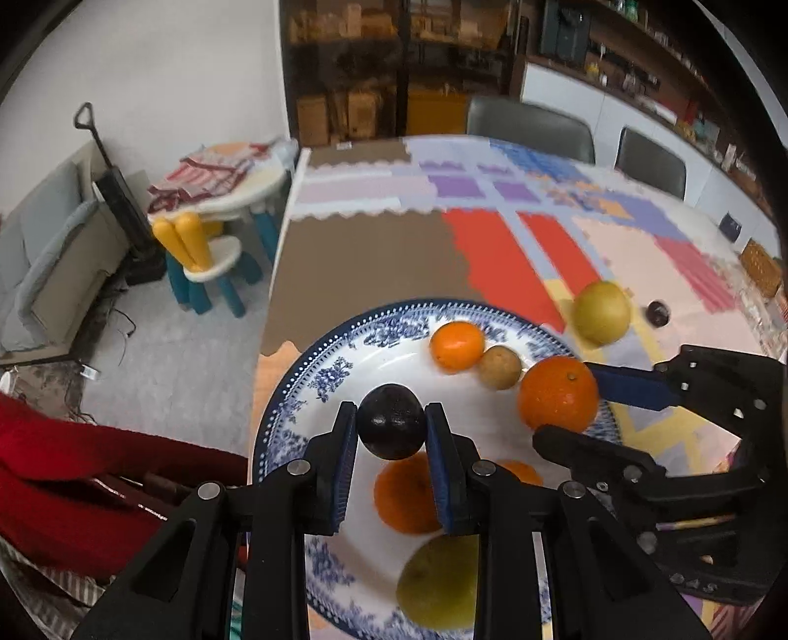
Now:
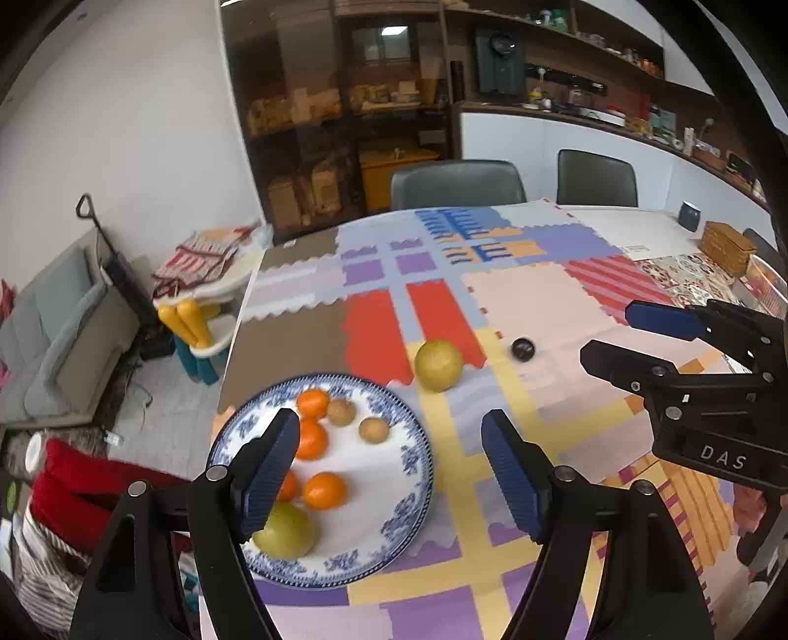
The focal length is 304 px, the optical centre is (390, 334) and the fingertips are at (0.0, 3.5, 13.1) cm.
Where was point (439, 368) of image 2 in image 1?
[619, 315]
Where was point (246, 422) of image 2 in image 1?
[330, 370]
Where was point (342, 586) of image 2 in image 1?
out of view
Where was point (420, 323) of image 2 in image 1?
[550, 258]
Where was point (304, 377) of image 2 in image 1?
[426, 304]
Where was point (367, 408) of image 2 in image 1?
[530, 360]
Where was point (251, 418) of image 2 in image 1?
[338, 364]
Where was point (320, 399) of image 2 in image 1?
[472, 339]
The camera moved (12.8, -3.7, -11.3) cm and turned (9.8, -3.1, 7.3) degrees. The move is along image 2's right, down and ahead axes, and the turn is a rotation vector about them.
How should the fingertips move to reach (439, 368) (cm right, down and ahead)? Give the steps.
In image 1: (619, 315)
Lens distortion: too large to triangulate
Depth by eye ≈ 28.1 cm
Right of the camera = (x - centre x) * depth / focal length = (439 - 390) * 28.1 / 304 = 4.5 cm
Down from the camera = (y - centre y) * depth / focal length = (368 - 334) * 28.1 / 304 = 3.1 cm
From the fingertips = (right, down, depth) - fingertips = (4.5, 3.1, 28.1) - (0.0, 3.5, 13.1) = (4.5, -0.4, 15.0) cm
Is that point where the fingertips would close? no
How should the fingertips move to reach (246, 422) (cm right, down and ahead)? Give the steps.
In image 1: (330, 370)
Lens distortion: too large to triangulate
Depth by eye ≈ 28.3 cm
Right of the camera ≈ -15.0 cm
Down from the camera ≈ 9.1 cm
From the fingertips = (right, down, depth) - fingertips = (-15.0, 9.1, 28.3) - (0.0, 3.5, 13.1) = (-15.0, 5.6, 15.2) cm
Is that point where the fingertips would close? no
